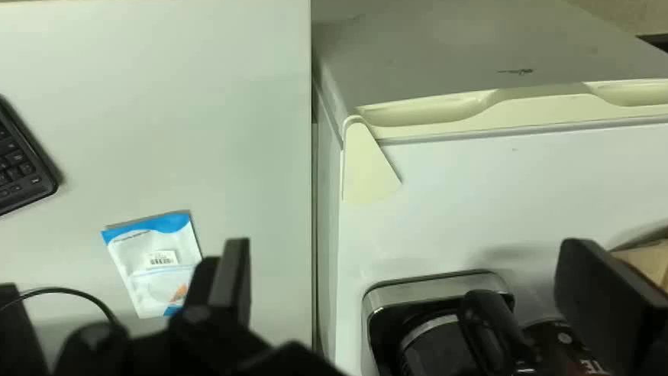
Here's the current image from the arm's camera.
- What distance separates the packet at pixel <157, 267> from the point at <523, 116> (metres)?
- 0.595 m
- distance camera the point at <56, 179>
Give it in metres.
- 0.770 m
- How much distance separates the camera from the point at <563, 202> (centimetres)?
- 77.8 cm
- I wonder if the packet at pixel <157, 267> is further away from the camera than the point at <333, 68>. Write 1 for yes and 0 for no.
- 1
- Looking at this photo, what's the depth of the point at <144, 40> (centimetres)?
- 68.8 cm
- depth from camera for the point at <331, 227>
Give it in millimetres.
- 806 mm
